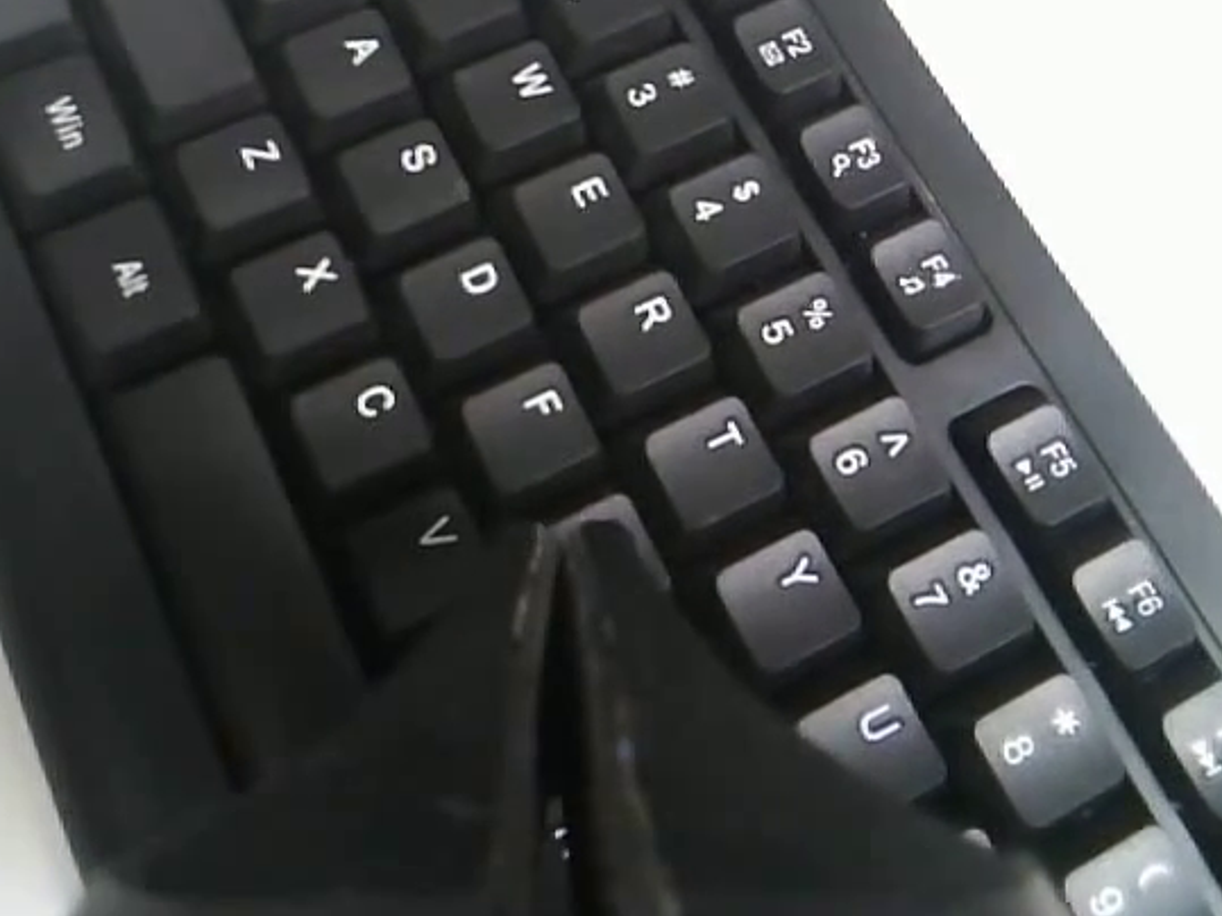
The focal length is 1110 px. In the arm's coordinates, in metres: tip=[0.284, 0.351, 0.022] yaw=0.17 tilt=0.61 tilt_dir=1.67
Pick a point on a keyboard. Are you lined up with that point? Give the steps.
Keyboard: at (359, 207)
Going straight down, the gripper lands at: (546, 660)
Gap right in the image ~ -0.026 m
Gap up in the image ~ 0.058 m
Image right, in the arm's axes = (cos(yaw), sin(yaw)) = (cos(0.17), sin(0.17)) = (0.986, 0.169)
Image up, in the arm's axes = (-sin(yaw), cos(yaw)) = (-0.169, 0.986)
Move = gap right * image right + gap up * image up = -0.026 * (0.986, 0.169) + 0.058 * (-0.169, 0.986) = (-0.035, 0.053) m
Goal = tip + move = (0.284, 0.351) + (-0.035, 0.053) = (0.249, 0.404) m
Length of the move = sqrt((-0.035)**2 + 0.053**2) = 0.064 m
Lined up (within 0.02 m)? 0.064 >= 0.02, so no
